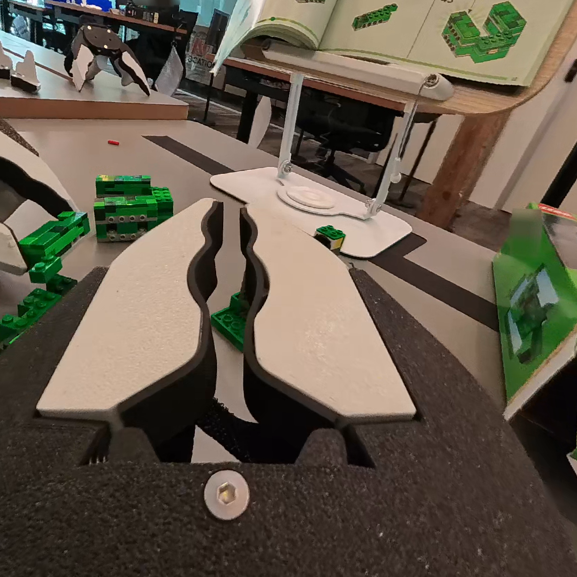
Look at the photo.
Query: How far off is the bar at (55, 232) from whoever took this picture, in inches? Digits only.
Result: 7.5
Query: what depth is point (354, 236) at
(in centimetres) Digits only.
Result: 42.0
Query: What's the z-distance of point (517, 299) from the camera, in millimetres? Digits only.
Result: 326
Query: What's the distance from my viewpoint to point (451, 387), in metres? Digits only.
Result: 0.076
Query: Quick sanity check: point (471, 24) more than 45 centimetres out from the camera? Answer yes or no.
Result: No.
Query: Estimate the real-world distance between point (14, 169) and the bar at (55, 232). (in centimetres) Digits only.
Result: 5.7
